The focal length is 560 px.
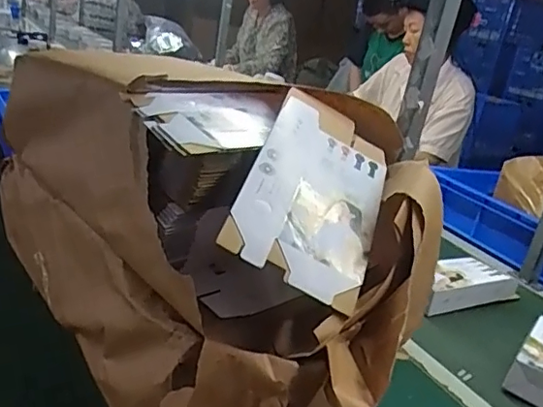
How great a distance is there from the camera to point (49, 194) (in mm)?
772

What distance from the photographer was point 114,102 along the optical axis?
65.5 centimetres

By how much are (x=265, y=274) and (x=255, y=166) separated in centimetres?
13.7

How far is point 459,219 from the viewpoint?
1.282 metres

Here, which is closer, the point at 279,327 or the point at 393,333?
the point at 393,333

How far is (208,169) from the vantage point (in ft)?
1.853

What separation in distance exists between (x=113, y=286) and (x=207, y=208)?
0.148 metres

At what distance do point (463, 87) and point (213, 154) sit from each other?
1.327m

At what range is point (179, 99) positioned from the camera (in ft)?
2.172

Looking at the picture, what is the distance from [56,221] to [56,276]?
76mm

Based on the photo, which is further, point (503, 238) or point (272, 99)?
point (503, 238)

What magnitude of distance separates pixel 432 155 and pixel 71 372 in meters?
1.285

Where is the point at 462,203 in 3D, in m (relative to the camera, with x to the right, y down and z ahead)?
(0.431, -0.001, 1.263)

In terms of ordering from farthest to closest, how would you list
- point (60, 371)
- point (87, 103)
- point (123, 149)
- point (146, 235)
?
point (60, 371) > point (87, 103) > point (123, 149) > point (146, 235)

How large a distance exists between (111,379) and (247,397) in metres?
0.203

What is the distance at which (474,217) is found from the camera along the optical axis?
4.129 feet

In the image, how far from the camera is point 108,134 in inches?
27.07

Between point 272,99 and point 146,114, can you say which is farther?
point 272,99

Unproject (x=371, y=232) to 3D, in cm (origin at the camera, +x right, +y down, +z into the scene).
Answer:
(10.6, 3.0, 59.2)

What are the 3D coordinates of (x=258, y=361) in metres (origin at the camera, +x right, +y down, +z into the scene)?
(-0.011, 0.138, 0.485)

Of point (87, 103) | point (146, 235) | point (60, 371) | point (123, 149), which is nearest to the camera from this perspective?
point (146, 235)

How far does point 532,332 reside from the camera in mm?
826

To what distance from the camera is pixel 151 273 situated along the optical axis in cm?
56.4
